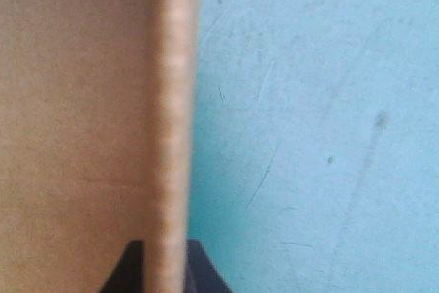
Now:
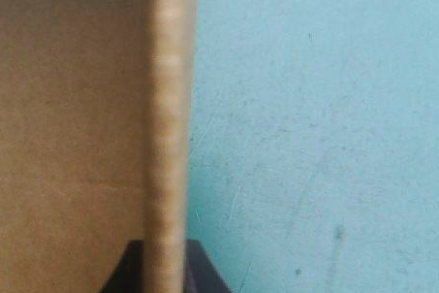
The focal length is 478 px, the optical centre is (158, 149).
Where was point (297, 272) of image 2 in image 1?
[329, 160]
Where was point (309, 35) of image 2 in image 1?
out of view
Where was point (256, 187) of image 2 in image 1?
[292, 64]
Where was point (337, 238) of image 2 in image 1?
[378, 125]
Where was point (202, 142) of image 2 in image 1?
[232, 5]
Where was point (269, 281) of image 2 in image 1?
[297, 169]
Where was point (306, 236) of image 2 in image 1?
[344, 121]
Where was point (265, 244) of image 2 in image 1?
[295, 129]
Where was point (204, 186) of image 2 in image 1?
[232, 60]
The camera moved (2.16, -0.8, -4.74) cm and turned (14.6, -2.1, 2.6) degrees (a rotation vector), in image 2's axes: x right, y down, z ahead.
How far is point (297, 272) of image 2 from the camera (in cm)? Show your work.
In image 1: (329, 160)
Lens distortion: small
With the camera's turn undone = (329, 160) rotated by (-14.6, 2.1, -2.6) degrees = (359, 278)
Shift in x = 359 - 297 = 62 px
Pixels from centre = 359 - 158 = 201 px
Depth = (focal length * move right - pixels from centre * move ahead) / shift = (478 * 2.16 - 201 * (-4.74)) / 62 = (1032.48 - (-952.74)) / 62 = 1985.22 / 62 = 32.0 cm
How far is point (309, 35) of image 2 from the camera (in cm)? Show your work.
In image 1: out of view, so can't triangulate
Estimated depth: about 36.0 cm
